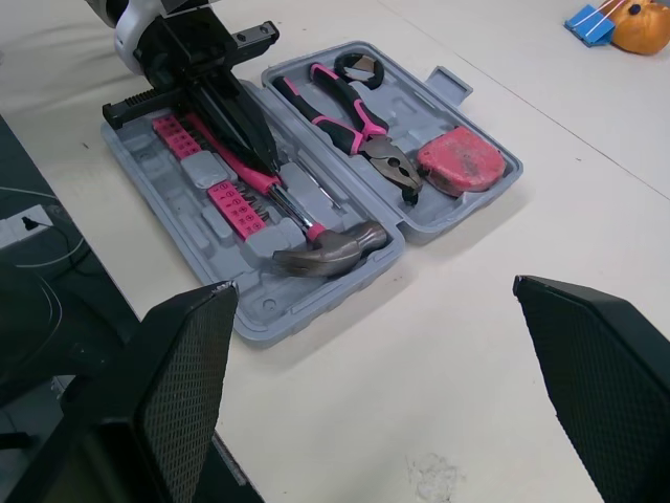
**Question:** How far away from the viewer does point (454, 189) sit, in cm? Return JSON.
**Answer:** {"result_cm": 30.3}

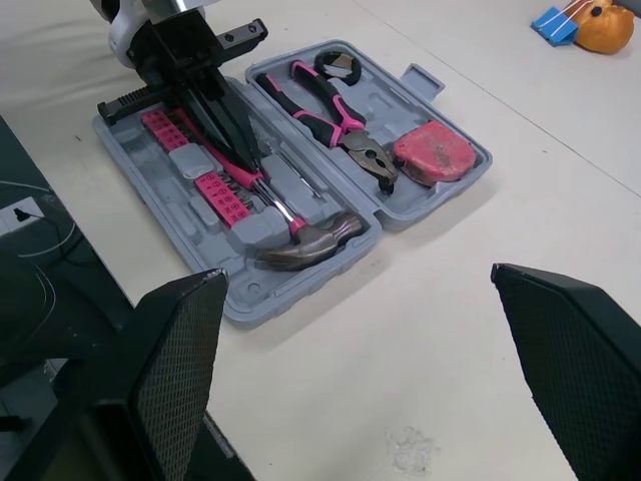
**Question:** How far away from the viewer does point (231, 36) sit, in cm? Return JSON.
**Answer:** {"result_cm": 27.0}

